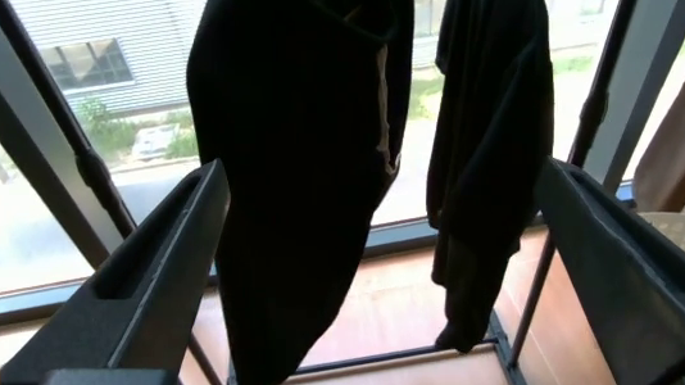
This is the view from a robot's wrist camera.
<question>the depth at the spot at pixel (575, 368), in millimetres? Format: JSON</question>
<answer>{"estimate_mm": 1098}</answer>
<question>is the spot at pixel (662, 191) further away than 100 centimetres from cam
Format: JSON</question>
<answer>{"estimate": true}</answer>
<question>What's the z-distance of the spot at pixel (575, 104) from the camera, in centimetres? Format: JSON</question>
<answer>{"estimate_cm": 122.1}</answer>
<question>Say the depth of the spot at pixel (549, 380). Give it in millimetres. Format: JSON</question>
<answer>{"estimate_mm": 1082}</answer>
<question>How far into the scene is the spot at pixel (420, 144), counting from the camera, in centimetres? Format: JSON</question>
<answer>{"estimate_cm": 140.2}</answer>
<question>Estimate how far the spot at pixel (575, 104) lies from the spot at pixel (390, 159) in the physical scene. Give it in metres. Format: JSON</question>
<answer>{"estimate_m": 0.946}</answer>
